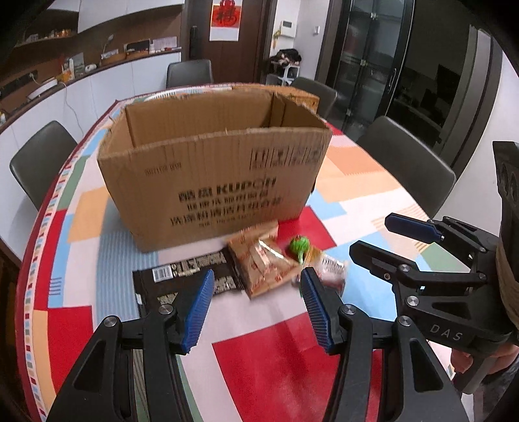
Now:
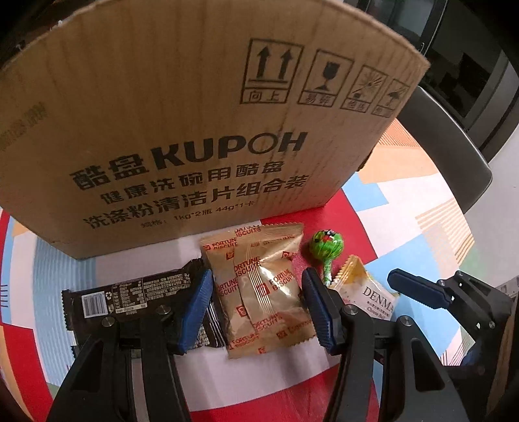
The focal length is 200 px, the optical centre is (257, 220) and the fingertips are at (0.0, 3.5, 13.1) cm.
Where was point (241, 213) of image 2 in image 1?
[249, 219]
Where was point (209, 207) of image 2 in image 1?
[234, 216]
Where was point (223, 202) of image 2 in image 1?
[241, 212]
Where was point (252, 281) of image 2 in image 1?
[257, 250]
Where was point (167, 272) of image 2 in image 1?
[211, 252]
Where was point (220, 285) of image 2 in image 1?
[240, 256]
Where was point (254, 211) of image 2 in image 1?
[256, 219]
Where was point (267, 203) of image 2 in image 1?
[263, 214]
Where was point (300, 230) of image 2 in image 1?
[277, 225]
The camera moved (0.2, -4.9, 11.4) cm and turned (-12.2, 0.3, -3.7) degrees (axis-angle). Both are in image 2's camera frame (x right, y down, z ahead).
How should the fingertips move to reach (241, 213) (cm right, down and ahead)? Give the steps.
Match in image 1: (249, 219)
Lens distortion: small
With the camera's turn undone = (249, 219) rotated by (12.2, -0.3, 3.7) degrees = (249, 175)
Shift in y = 175 - 213 = -38 px
Pixels from centre = 175 - 220 = -45 px
Depth = (focal length * move down - pixels from centre * move ahead) / shift = (200 * (-4.9) - (-45) * 11.4) / (-38) = (-980 - (-513)) / (-38) = -467 / (-38) = 12.3 cm
Right of the camera = (x - centre x) * depth / focal length = (241 - 257) * 12.3 / 200 = -1.0 cm
Down from the camera = (y - centre y) * depth / focal length = (213 - 220) * 12.3 / 200 = -0.4 cm
From the fingertips = (right, down, depth) - fingertips = (-1.0, -0.4, 12.3) - (0.0, 3.5, 13.1) = (-1.0, -3.9, -0.8) cm
Would closing now pinch that exact spot? no
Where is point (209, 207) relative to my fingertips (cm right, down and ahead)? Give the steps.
Match in image 1: (234, 216)
Lens distortion: small
With the camera's turn undone = (234, 216) rotated by (12.2, -0.3, 3.7) degrees = (234, 171)
Shift in y = 171 - 207 = -36 px
Pixels from centre = 171 - 220 = -49 px
Depth = (focal length * move down - pixels from centre * move ahead) / shift = (200 * (-4.9) - (-49) * 11.4) / (-36) = (-980 - (-558.6)) / (-36) = -421.4 / (-36) = 11.7 cm
Right of the camera = (x - centre x) * depth / focal length = (209 - 257) * 11.7 / 200 = -2.8 cm
Down from the camera = (y - centre y) * depth / focal length = (207 - 220) * 11.7 / 200 = -0.8 cm
From the fingertips = (right, down, depth) - fingertips = (-2.8, -0.8, 11.7) - (0.0, 3.5, 13.1) = (-2.8, -4.3, -1.4) cm
Would closing now pinch that exact spot? no
